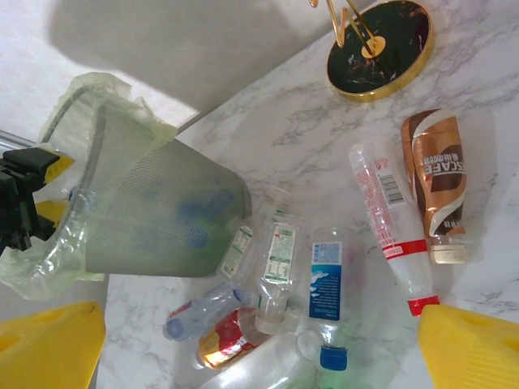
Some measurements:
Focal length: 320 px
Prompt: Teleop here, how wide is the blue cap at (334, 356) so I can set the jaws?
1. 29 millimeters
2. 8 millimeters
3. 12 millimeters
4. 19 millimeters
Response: 1

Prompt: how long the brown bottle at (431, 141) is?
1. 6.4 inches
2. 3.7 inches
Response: 1

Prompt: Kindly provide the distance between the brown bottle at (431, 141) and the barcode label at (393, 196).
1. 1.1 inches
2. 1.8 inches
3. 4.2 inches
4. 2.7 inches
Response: 4

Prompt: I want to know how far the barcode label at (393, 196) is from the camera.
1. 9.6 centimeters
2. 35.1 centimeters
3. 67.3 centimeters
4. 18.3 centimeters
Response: 2

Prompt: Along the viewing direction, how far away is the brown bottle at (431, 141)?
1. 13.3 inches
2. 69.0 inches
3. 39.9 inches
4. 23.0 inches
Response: 1

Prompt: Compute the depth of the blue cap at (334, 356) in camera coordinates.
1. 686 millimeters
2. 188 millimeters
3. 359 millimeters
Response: 3

